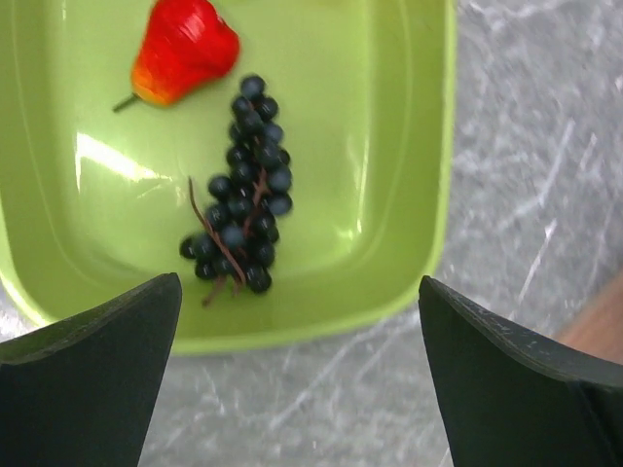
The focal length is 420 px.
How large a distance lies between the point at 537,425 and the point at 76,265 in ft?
0.935

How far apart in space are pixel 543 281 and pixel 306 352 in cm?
28.4

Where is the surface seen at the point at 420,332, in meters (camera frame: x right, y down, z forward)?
(0.105, 0.096, 0.404)

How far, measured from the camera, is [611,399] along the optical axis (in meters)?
0.052

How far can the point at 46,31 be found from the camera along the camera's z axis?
0.264m

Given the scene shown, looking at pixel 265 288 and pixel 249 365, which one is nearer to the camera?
pixel 265 288

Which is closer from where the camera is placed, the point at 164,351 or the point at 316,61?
the point at 164,351

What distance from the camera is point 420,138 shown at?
32.1 centimetres

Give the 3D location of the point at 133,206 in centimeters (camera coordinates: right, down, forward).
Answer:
(-12.6, -1.9, 29.9)

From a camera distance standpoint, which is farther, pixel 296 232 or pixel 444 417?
pixel 296 232

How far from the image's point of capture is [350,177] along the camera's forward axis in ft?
1.177

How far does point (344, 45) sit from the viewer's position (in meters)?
0.345

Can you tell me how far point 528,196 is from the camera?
440mm

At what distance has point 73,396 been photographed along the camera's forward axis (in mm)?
84

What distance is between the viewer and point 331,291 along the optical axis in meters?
0.325

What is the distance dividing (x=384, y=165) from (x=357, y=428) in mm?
242

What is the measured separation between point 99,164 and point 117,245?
57 mm
